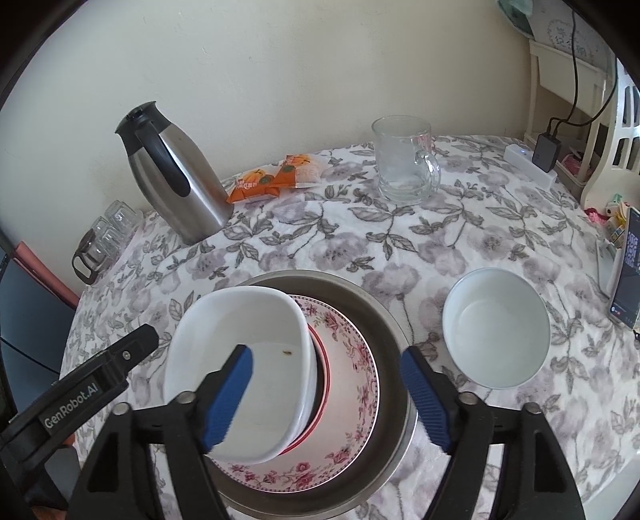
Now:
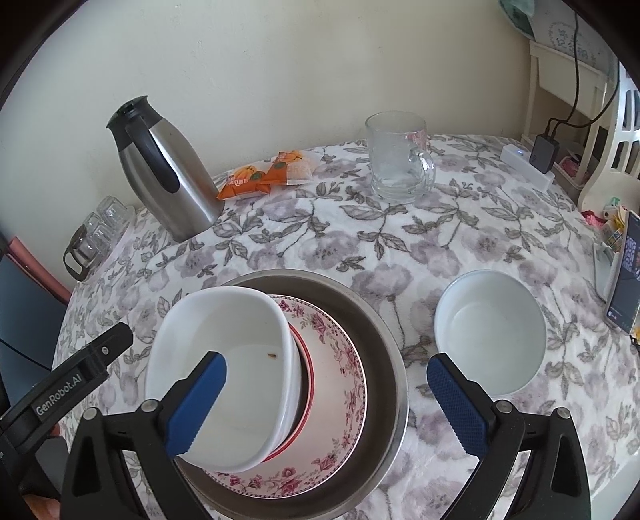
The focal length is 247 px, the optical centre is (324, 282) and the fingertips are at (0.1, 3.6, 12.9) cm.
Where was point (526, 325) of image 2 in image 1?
[532, 321]
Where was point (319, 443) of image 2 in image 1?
[332, 438]
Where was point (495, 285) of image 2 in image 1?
[500, 282]
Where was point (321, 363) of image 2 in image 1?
[334, 359]
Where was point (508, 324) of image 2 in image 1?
[514, 320]
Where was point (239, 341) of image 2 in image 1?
[257, 338]
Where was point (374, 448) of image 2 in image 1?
[386, 442]
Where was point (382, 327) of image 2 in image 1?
[393, 325]
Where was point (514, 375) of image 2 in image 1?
[520, 370]
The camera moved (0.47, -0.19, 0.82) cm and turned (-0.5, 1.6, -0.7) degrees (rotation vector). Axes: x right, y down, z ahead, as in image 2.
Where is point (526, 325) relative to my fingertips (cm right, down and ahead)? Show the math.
In image 1: (532, 321)
Lens distortion: too large to triangulate
Depth: about 16.8 cm
Right of the camera: about 18.7 cm
Down from the camera: about 4.0 cm
Offset = (right, down, depth) - fingertips = (18.7, 4.0, 16.8) - (0.1, 3.6, 12.9) = (18.6, 0.4, 3.9) cm
Between the fingers? no
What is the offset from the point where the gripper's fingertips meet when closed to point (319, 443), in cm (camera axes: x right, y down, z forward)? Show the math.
In image 1: (332, 438)
Lens distortion: too large to triangulate
Depth: about 16.5 cm
Right of the camera: about -0.4 cm
Down from the camera: about 12.8 cm
Offset = (right, down, depth) - fingertips = (-0.4, 12.8, 16.5) - (0.1, 3.6, 12.9) = (-0.5, 9.2, 3.6) cm
Between the fingers? no
